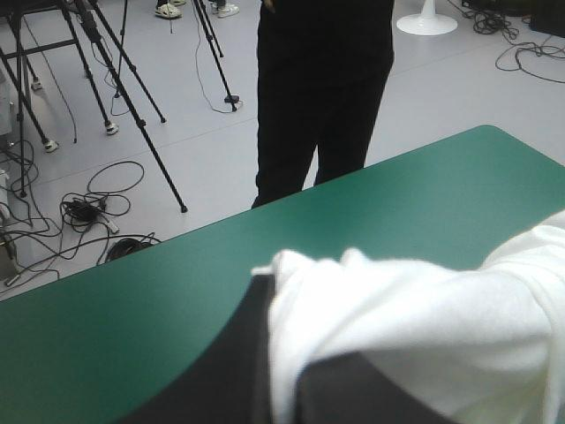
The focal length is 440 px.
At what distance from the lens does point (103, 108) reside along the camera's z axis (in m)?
2.79

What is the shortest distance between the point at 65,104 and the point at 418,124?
7.850 feet

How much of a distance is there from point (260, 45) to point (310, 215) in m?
0.44

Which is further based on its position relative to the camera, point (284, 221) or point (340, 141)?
point (340, 141)

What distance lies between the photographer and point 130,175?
7.886 ft

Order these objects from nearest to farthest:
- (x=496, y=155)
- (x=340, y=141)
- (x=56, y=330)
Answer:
(x=56, y=330), (x=496, y=155), (x=340, y=141)

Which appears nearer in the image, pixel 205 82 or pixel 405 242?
pixel 405 242

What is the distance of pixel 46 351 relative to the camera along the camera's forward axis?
65.9 cm

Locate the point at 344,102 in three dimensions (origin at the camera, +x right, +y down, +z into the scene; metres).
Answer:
(0.172, -0.229, 1.143)

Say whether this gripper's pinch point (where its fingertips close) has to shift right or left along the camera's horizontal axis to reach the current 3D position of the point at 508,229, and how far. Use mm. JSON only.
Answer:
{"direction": "right", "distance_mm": 397}

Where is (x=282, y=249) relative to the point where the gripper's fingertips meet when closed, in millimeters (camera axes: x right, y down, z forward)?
(4, 74, 655)

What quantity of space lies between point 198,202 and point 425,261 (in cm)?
158.8

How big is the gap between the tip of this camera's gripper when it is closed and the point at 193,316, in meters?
0.60

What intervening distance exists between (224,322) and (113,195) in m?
1.79

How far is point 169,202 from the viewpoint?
219.8 centimetres

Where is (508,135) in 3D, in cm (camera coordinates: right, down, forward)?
(51.1, -12.2, 97.8)

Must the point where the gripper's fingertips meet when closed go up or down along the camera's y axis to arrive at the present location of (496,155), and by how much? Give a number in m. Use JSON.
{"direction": "up", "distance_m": 0.106}

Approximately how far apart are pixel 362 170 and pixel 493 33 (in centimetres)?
320.7

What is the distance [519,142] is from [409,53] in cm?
258.9

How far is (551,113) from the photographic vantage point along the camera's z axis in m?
2.55

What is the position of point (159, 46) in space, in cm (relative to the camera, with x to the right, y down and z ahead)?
(-103.3, -124.8, 380.0)

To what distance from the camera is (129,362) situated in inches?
24.92

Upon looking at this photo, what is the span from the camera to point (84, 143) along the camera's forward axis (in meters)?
2.69

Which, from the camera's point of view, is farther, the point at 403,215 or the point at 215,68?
the point at 215,68

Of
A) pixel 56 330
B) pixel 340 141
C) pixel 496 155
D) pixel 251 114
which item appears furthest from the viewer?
pixel 251 114

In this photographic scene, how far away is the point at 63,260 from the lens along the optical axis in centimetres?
193.9

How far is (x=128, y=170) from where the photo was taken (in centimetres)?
244.2
